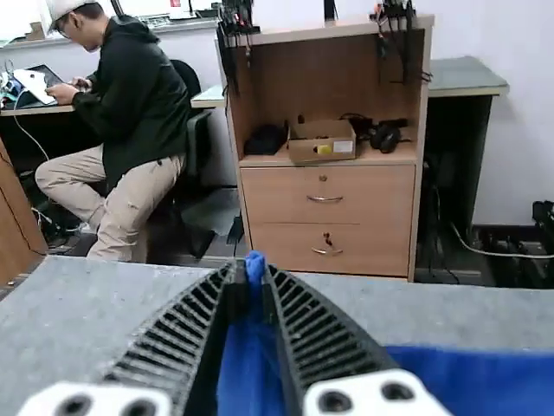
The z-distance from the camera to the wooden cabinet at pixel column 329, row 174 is 3.8 ft.
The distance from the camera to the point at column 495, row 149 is 4.5 ft.
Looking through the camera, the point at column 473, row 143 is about 4.4 ft away.
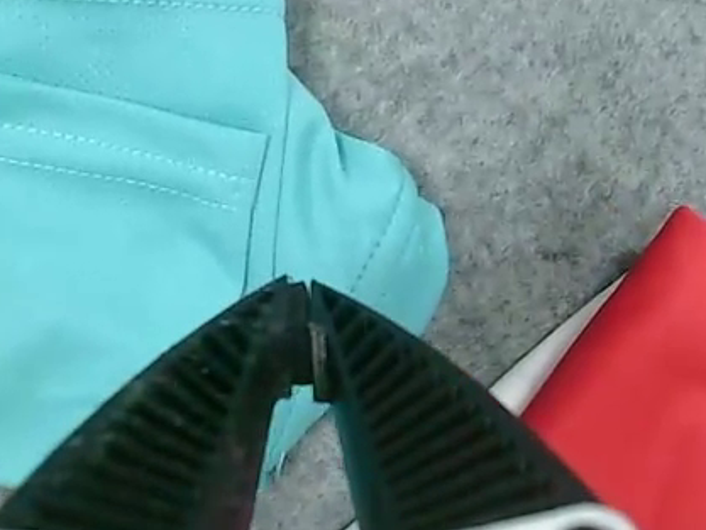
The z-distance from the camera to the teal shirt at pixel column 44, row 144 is 0.5 ft.
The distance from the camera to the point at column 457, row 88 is 0.6 ft.
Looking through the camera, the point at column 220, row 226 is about 0.6 ft away.
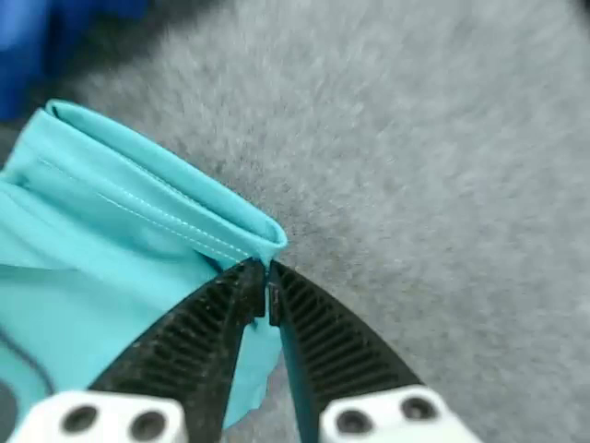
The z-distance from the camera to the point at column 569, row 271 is 0.8 ft.
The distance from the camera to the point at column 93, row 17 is 0.7 ft.
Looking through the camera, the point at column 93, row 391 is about 0.3 ft away.
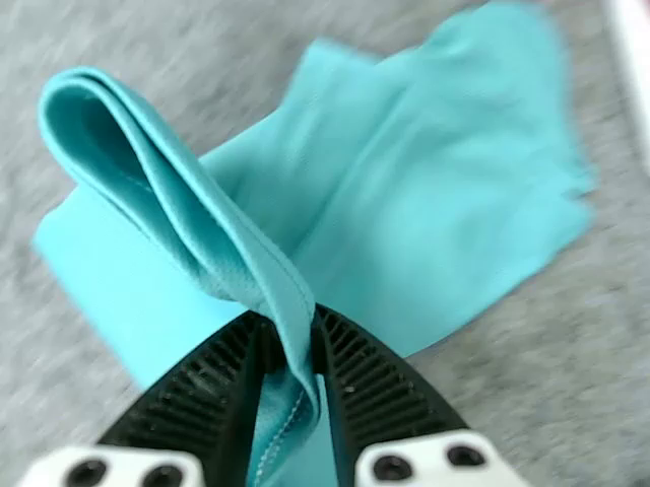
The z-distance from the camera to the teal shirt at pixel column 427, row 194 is 0.6 ft.
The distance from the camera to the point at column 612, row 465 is 0.7 ft.
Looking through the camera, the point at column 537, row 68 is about 0.7 ft away.
